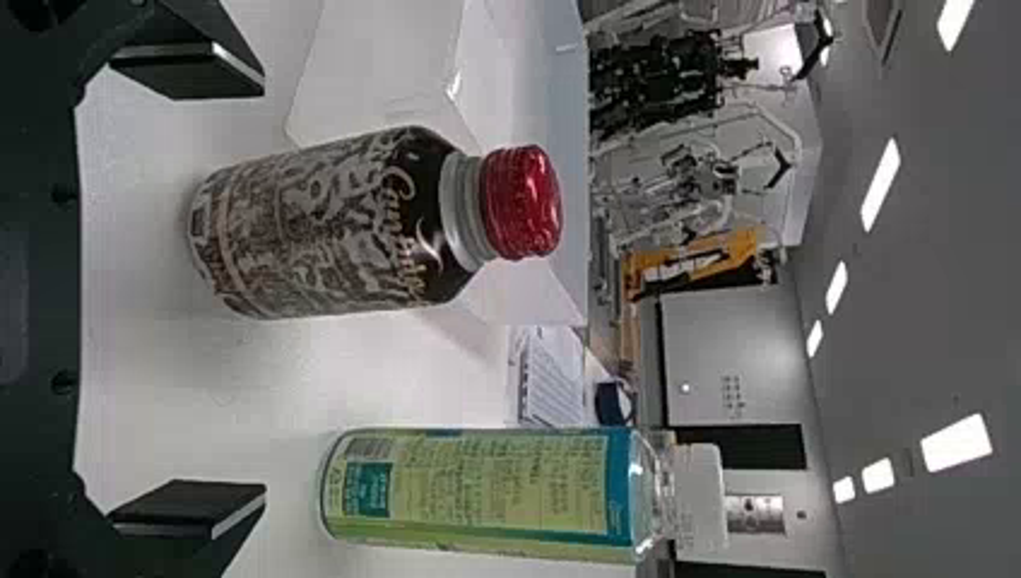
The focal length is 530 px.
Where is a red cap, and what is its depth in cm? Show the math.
Location: (523, 210)
Opposite edges: (513, 150), (528, 255)
Size in the image = sqrt((528 - 513)^2 + (255 - 150)^2) = 106 px
True size: about 3.4 cm
Depth = focal length * true size / size in the image = 530 * 3.4 / 106 = 17.0 cm
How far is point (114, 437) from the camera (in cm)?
16.2
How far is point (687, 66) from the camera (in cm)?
274.9
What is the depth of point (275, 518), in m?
0.22
